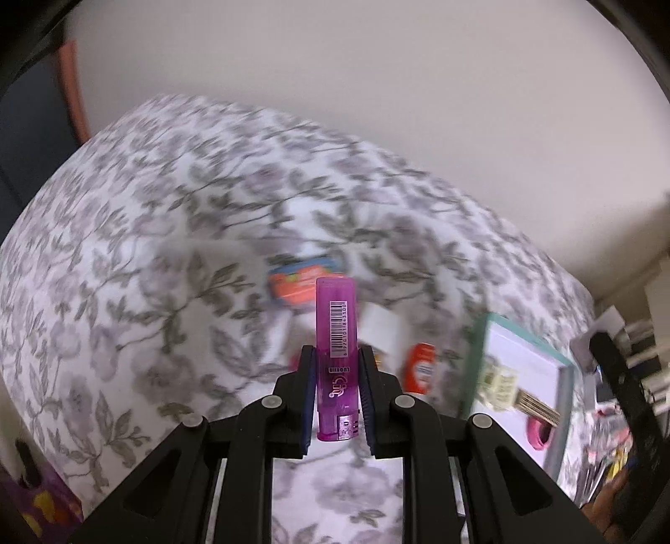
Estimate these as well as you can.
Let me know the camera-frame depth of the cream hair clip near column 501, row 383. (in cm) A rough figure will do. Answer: About 23 cm.
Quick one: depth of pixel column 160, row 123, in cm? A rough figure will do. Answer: Roughly 36 cm.
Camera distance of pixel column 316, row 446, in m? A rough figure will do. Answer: Close to 0.20 m.
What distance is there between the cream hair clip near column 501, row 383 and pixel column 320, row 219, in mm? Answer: About 294 mm, straight-line.
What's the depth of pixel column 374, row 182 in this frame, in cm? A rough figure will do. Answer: The depth is 37 cm.
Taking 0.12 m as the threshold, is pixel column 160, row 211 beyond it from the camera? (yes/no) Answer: Yes.
